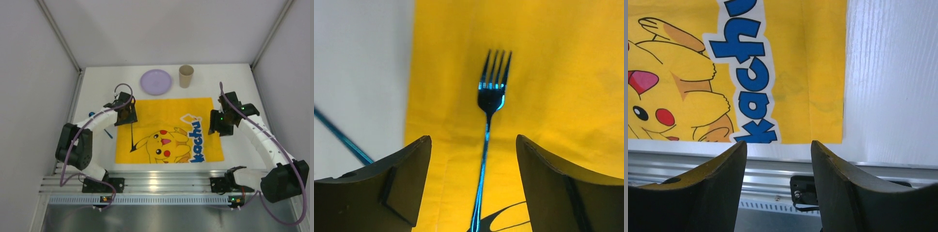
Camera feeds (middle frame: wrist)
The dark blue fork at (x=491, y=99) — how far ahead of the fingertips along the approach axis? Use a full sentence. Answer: Moving straight along its axis, the tool tip reaches the level of the dark blue fork at (x=491, y=99) after 1.5 inches.
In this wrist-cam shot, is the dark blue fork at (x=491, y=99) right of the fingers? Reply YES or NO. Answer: YES
